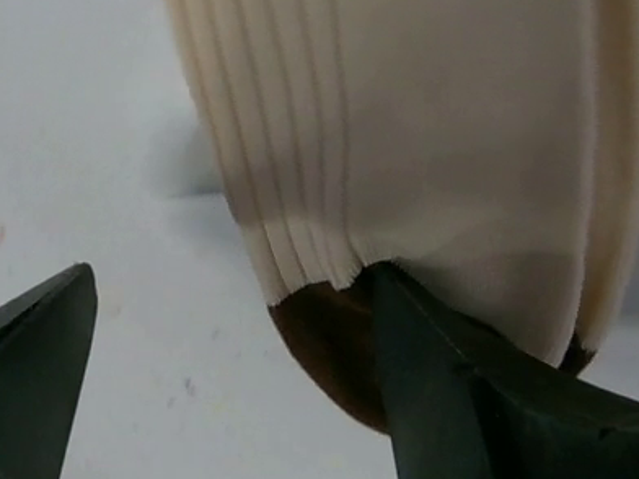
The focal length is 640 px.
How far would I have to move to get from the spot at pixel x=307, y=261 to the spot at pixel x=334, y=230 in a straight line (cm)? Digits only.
1.2

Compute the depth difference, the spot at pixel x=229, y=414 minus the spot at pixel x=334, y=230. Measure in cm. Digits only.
7.4

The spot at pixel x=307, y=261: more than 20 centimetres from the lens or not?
no

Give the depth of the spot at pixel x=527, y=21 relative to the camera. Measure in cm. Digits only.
10.6

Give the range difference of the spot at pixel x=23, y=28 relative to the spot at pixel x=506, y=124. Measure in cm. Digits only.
2.6

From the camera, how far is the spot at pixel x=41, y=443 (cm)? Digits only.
11.2

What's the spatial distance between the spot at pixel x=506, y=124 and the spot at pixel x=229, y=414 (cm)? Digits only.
14.3

